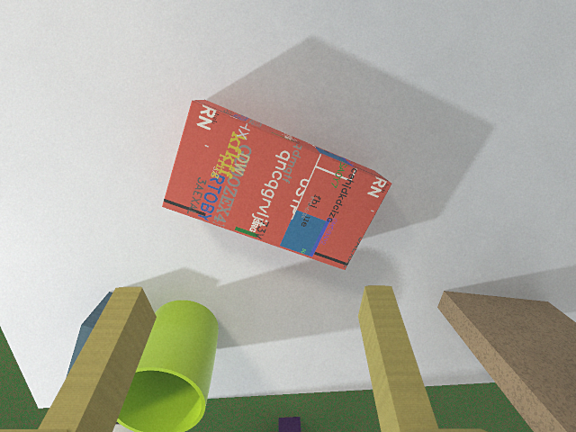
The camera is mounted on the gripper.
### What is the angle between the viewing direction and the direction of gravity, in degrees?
22

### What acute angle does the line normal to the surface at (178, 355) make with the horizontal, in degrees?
1

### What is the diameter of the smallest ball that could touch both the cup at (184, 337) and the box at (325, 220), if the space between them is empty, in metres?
0.10

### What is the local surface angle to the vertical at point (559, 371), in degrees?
0

